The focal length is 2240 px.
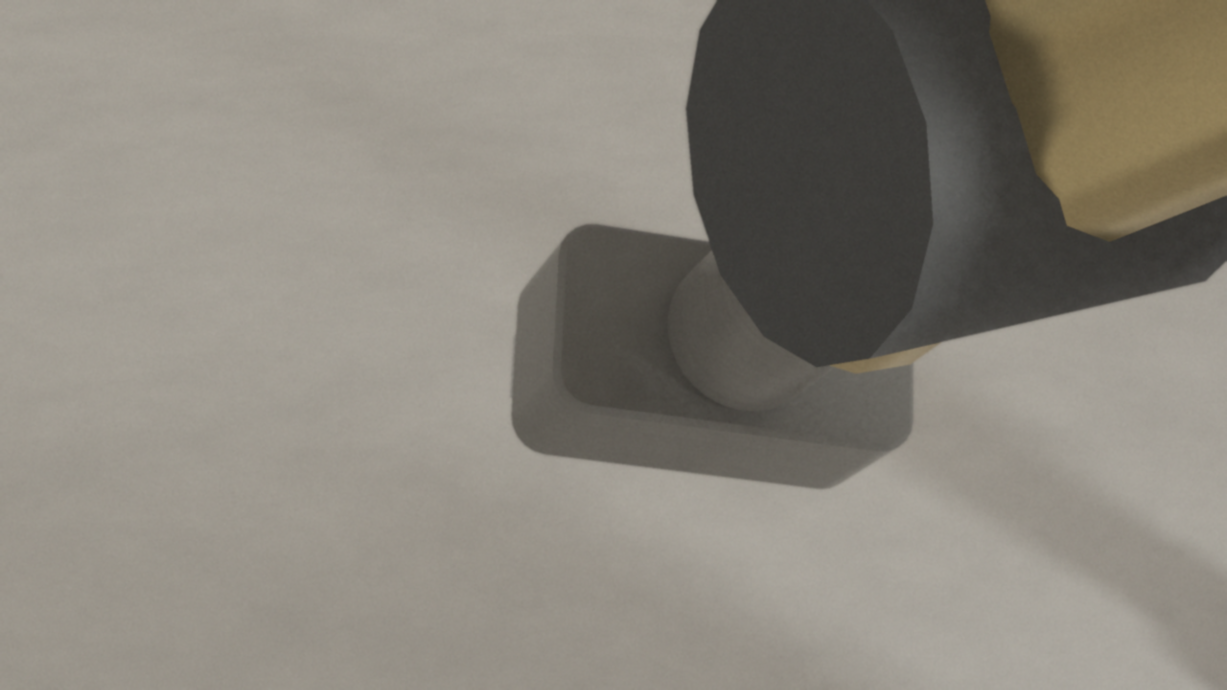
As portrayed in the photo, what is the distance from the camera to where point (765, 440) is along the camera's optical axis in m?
0.609

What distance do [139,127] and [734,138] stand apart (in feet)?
3.547

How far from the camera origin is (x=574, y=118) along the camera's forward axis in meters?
1.535

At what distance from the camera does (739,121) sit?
0.474 metres

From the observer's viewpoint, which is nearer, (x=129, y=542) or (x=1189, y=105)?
(x=1189, y=105)

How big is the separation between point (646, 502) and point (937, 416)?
0.172 metres

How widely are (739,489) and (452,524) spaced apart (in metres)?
0.130

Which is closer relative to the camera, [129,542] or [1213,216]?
[1213,216]

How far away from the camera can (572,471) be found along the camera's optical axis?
1008 mm

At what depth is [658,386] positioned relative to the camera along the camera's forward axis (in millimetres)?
598

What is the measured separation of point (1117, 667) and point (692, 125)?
1.437 ft

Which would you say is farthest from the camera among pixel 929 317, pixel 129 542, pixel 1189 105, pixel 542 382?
pixel 129 542

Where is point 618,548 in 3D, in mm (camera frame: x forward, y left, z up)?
(938, -2, -85)

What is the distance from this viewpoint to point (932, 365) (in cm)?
113.1

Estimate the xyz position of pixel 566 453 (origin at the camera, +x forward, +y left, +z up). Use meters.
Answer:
(0.629, 0.013, -0.031)

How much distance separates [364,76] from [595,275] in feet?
3.461

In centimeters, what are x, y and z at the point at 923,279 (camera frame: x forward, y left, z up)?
(43.1, -6.0, 1.3)

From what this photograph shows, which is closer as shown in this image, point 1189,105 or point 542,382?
point 1189,105

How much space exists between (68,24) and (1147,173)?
4.755 feet

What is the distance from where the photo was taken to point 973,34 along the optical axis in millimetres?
431

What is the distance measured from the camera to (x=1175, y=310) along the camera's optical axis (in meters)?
1.210

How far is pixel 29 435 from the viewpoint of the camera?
3.393ft

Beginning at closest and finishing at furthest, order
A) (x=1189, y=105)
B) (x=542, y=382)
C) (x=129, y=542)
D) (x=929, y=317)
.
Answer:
(x=1189, y=105) → (x=929, y=317) → (x=542, y=382) → (x=129, y=542)
